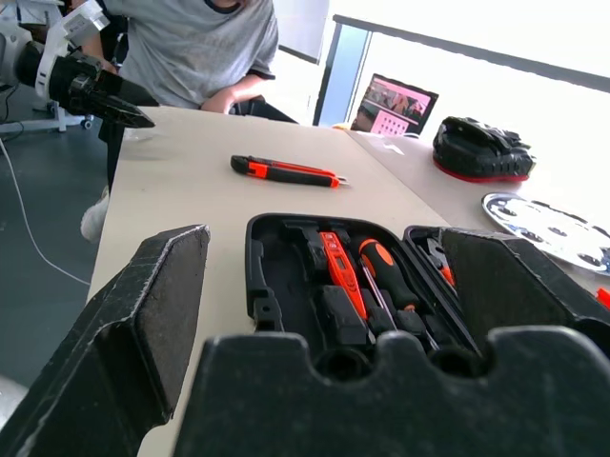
I'd like to know which is nearer the camera: the surface at <281, 344> or the surface at <131, 232>.
=> the surface at <281, 344>
Give me the direct distance from the surface at <155, 270> to the surface at <131, 232>.
=> 10.9 inches
Give the depth of the surface at <155, 270> relative to the camera.
=> 2.6 inches
Please estimate how far the surface at <30, 390> lies from the surface at <145, 42>.
=> 45.3 inches
Estimate the distance between the camera and the surface at <30, 390>.
=> 2.1 inches
Let me know how far beyond the surface at <309, 223> the surface at <177, 69> sits along the viewing direction.
=> 28.2 inches
